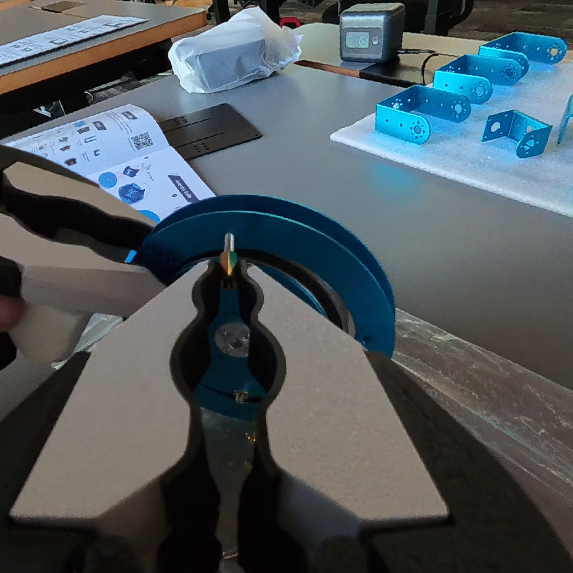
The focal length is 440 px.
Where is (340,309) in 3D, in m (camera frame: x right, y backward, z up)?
(0.020, -0.177, -0.010)

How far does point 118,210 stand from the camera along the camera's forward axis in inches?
7.46

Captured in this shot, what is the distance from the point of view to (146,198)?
422 millimetres

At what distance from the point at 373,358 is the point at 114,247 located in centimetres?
14.6

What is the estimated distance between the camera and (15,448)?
0.07 m

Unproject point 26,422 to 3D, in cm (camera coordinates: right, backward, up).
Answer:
(-4.7, -7.2, -2.4)

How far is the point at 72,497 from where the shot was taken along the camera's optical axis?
0.200 ft

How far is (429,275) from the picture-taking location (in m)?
0.30

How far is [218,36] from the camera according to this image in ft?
2.05

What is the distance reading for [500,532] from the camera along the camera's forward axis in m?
0.06

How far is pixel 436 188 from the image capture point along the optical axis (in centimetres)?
38.4

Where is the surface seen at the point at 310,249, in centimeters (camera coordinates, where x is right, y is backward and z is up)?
(0.7, -16.5, 1.3)

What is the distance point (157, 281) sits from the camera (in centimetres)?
16.7
